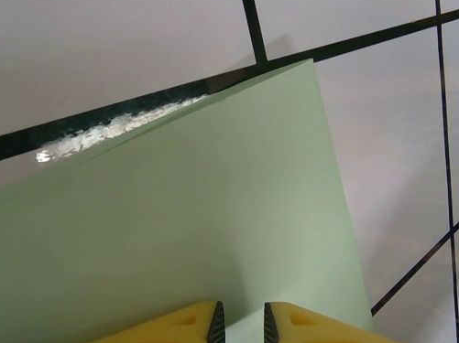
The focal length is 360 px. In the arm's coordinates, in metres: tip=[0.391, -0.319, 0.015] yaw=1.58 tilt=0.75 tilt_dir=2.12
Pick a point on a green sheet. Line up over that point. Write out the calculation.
Green sheet: pixel (216, 202)
Where the gripper would land: (235, 313)
Error right in the image ~ -0.007 m
Error up in the image ~ 0.030 m
Image right, in the arm's axes = (cos(yaw), sin(yaw)) = (cos(1.58), sin(1.58)) = (-0.009, 1.000)
Image up, in the arm's axes = (-sin(yaw), cos(yaw)) = (-1.000, -0.009)
Move = error right * image right + error up * image up = -0.007 * (-0.009, 1.000) + 0.030 * (-1.000, -0.009) = (-0.030, -0.007) m
New position = tip + move = (0.391, -0.319) + (-0.030, -0.007) = (0.361, -0.326) m
Length of the move = sqrt((-0.030)**2 + (-0.007)**2) = 0.031 m
Lined up before the move (within 0.02 m)? 0.031 >= 0.02, so no
